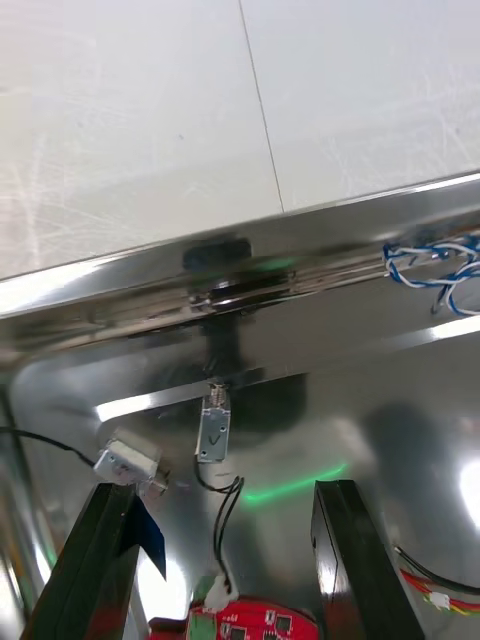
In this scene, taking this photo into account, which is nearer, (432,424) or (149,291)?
(149,291)

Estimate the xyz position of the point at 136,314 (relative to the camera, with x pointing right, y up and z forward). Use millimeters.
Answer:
(-35, -2, 147)

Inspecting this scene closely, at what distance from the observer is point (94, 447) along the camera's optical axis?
6.04 inches

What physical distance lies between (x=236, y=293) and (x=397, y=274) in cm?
6.2

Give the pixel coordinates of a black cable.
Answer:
(221,489)

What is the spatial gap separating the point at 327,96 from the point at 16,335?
14.4cm

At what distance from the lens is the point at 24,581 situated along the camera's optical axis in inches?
6.02

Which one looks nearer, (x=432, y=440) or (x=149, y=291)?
(x=149, y=291)

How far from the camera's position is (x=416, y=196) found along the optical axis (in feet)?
0.39

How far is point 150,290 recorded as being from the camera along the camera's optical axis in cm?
12.8

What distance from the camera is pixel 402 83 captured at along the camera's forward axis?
0.14 meters

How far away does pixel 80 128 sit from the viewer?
142 mm

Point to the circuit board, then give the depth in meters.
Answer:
(251,622), 0.159 meters

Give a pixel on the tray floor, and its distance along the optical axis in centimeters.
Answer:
(380, 401), 15.5 centimeters

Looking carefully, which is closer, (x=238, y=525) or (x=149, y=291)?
(x=149, y=291)

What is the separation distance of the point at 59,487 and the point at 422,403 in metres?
0.15

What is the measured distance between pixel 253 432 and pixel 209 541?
5.0cm

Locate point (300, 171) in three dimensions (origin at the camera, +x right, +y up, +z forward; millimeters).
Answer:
(26, 52, 146)

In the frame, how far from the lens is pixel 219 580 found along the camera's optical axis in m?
0.16

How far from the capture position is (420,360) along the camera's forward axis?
154mm
